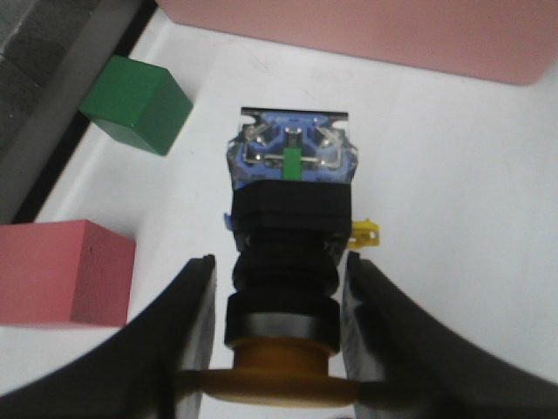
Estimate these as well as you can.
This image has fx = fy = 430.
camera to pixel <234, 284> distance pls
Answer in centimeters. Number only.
11.6

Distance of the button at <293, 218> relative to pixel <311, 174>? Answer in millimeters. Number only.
16

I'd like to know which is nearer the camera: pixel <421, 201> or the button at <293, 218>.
button at <293, 218>

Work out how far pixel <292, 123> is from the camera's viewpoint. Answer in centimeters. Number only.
12.9

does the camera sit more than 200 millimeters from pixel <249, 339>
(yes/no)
no

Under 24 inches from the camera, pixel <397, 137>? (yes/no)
yes

